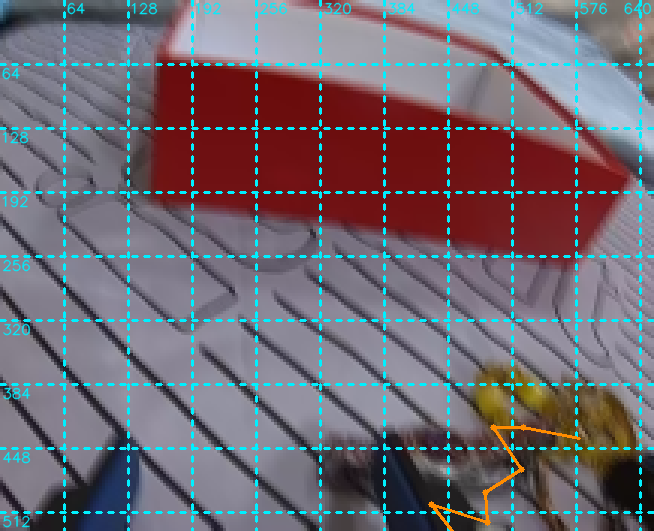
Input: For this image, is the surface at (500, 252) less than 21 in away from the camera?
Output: yep
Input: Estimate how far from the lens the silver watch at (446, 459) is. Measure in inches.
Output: Approximately 5.2 in.
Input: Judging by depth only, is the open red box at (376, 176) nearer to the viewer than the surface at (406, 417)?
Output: nope
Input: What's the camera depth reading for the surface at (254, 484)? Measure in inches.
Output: Approximately 4.7 in.
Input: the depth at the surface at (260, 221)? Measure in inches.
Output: Roughly 7.8 in from the viewpoint.
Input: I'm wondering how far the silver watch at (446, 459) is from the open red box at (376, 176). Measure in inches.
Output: They're about 4.4 in apart.
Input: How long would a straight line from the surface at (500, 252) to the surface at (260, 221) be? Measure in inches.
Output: That's roughly 4.8 in.
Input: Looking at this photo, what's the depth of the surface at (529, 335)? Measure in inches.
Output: Looks like 7.7 in.
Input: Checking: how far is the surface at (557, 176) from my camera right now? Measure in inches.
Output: About 7.9 in from the camera.
